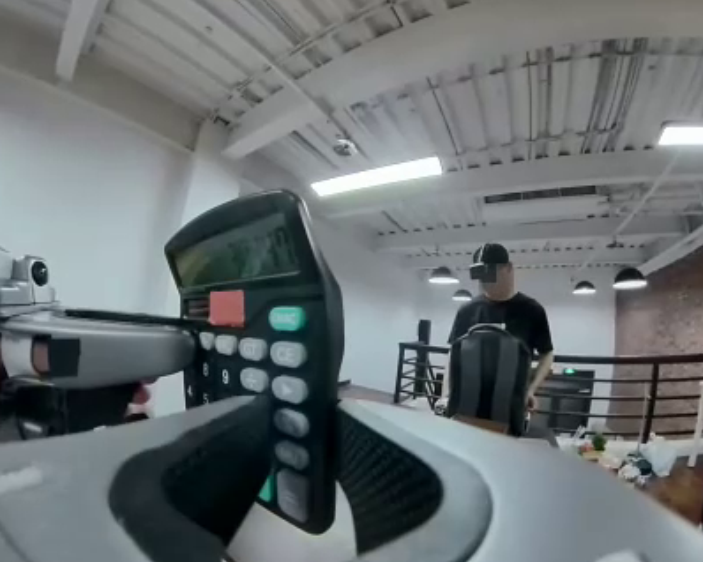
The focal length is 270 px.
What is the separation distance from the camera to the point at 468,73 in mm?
1599

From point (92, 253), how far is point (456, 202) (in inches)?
164.85

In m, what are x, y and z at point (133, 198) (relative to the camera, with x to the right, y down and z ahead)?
(-1.745, -0.667, 1.655)

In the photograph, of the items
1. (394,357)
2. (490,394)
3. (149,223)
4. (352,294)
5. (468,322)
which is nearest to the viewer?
(490,394)

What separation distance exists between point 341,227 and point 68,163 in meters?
3.55

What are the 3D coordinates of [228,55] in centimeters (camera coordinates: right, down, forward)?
(-82.9, -164.6, 142.7)

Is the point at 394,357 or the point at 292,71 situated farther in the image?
the point at 394,357

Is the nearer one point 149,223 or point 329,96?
point 329,96

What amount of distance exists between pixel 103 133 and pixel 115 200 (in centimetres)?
57.3

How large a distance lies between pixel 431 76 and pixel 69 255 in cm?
299.2

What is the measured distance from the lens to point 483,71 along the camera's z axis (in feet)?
5.11

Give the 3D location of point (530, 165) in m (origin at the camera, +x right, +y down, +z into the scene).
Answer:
(1.932, -1.182, 2.491)

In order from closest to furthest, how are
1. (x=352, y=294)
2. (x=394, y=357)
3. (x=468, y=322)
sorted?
(x=468, y=322) → (x=352, y=294) → (x=394, y=357)

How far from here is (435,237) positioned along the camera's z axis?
185.42 inches

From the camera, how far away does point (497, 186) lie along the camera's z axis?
2.66 m

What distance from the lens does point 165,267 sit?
1.90m

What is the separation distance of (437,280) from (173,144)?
4.06 meters

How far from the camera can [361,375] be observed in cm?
478.6

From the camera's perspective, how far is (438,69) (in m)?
1.28

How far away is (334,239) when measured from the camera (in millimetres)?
4049

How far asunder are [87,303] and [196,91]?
1.97 metres

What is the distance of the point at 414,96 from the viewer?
6.156ft

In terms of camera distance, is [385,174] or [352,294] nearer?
[385,174]
